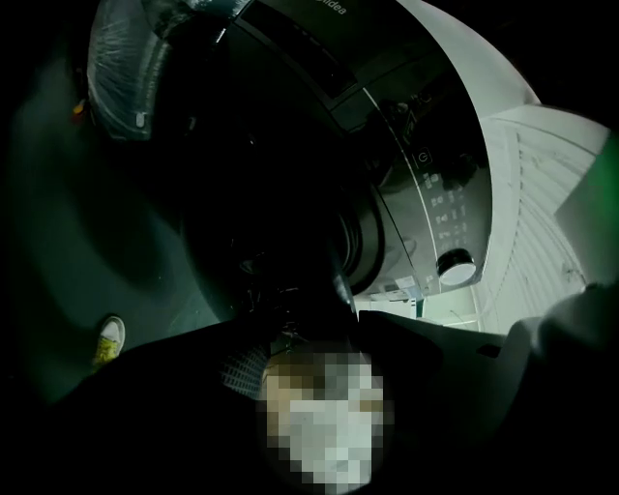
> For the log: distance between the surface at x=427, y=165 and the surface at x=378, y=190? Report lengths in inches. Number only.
2.4
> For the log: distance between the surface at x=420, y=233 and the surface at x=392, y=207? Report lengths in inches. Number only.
2.3
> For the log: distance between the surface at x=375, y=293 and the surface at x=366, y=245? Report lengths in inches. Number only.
6.1
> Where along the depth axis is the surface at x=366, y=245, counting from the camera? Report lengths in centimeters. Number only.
22.5
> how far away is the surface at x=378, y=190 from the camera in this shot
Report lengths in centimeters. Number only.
15.8
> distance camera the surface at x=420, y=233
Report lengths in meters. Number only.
0.174
